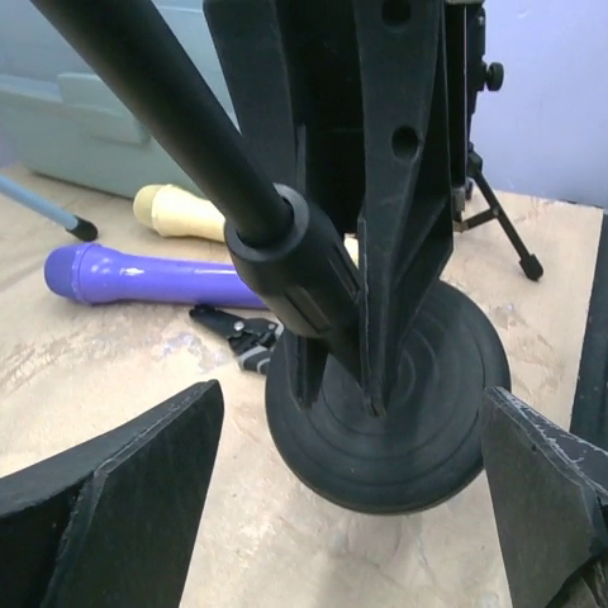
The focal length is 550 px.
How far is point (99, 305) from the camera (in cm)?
44.8
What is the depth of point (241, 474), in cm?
32.1
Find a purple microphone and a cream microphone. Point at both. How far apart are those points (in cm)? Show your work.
Purple microphone: pixel (95, 275), depth ≈ 42.2 cm
Cream microphone: pixel (177, 214), depth ≈ 50.6 cm
Gap in the image plane ≈ 7.0 cm
Depth gap = 50.6 - 42.2 = 8.4 cm
Distance = sqrt(gap in the image plane^2 + depth gap^2) = sqrt(7.0^2 + 8.4^2) = 10.9 cm
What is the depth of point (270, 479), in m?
0.318
